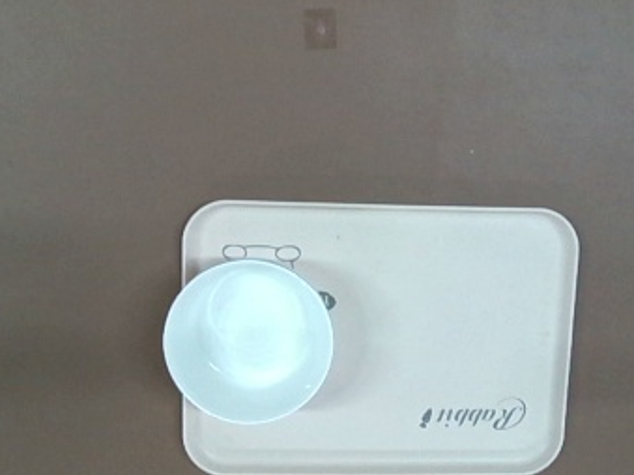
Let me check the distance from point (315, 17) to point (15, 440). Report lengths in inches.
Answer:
15.9 in
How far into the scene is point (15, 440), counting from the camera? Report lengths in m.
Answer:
0.575 m
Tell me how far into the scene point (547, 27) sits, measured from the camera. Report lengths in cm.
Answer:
54.6 cm
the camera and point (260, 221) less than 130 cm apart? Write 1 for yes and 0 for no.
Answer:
1
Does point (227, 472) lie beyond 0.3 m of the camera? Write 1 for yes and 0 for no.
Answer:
1
